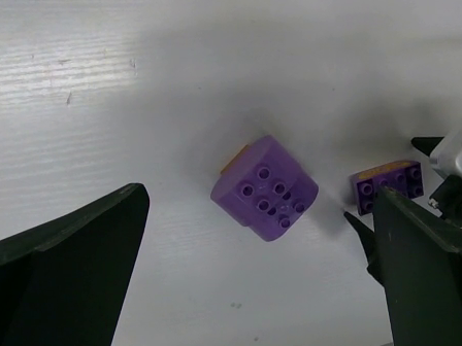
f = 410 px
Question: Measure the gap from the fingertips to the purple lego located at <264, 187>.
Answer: 12.9 cm

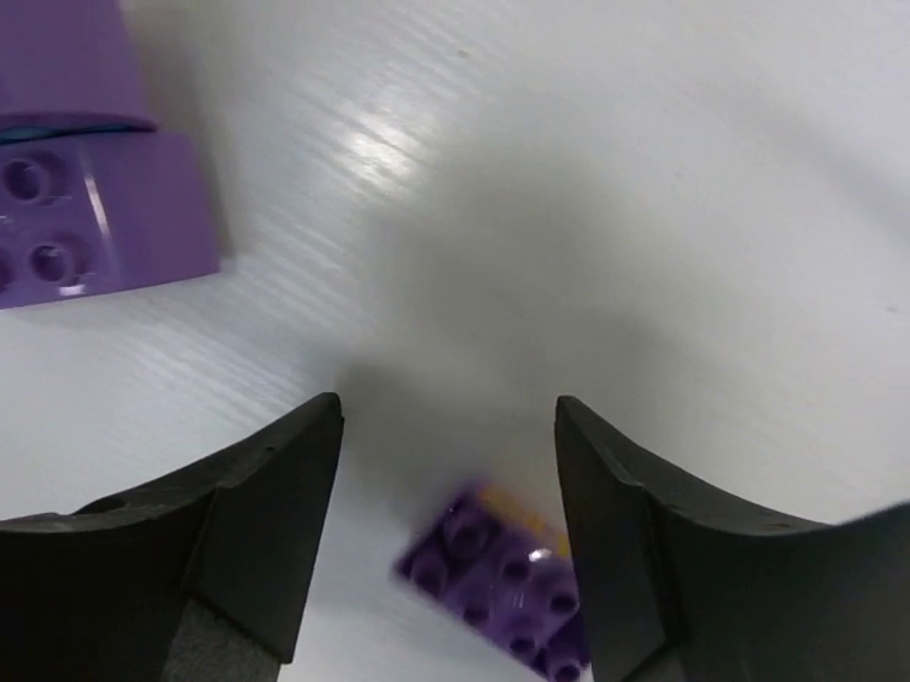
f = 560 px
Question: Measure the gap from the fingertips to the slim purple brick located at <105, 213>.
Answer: 8.8 cm

